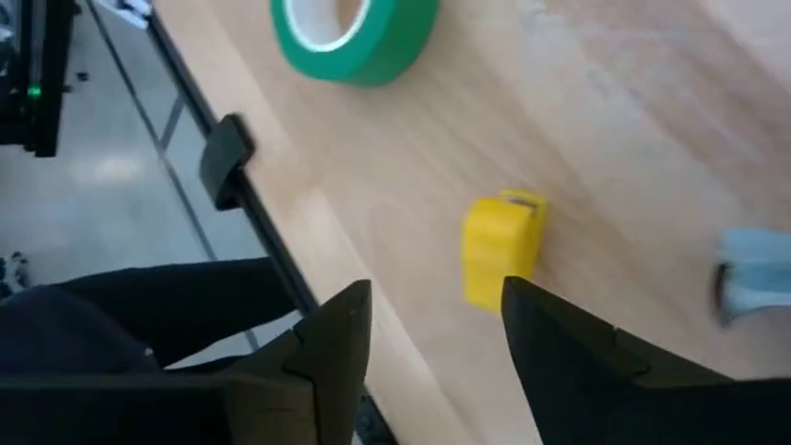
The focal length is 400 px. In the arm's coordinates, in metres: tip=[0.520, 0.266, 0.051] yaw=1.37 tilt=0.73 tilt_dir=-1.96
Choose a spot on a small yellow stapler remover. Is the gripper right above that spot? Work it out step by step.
Small yellow stapler remover: pixel (501, 249)
Where the gripper would land: (475, 272)
Gap right in the image ≈ 0.008 m
Gap up in the image ≈ 0.010 m
Image right, in the arm's axes = (cos(yaw), sin(yaw)) = (cos(1.37), sin(1.37)) = (0.199, 0.980)
Image up, in the arm's axes = (-sin(yaw), cos(yaw)) = (-0.980, 0.199)
Move = gap right * image right + gap up * image up = 0.008 * (0.199, 0.980) + 0.010 * (-0.980, 0.199) = (-0.008, 0.010) m
New position = tip + move = (0.520, 0.266) + (-0.008, 0.010) = (0.512, 0.276) m
Length of the move = sqrt((-0.008)^2 + 0.010^2) = 0.013 m
Lined up (within 0.02 m)? 0.013 < 0.02, so yes
